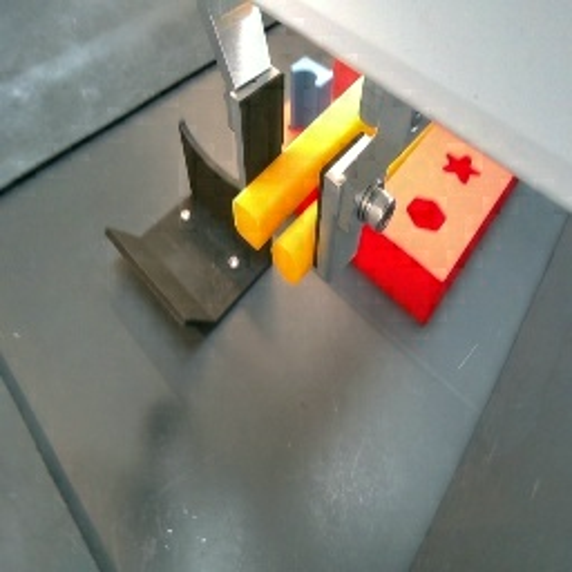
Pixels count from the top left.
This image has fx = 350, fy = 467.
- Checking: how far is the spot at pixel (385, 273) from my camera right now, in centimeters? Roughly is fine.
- 33 cm
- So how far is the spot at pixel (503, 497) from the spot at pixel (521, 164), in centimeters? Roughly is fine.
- 22 cm
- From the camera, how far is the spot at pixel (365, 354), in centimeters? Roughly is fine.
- 31 cm
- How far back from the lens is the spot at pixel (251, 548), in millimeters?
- 235 mm
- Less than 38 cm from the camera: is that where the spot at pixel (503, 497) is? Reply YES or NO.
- YES
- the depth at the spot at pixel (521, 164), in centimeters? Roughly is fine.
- 6 cm
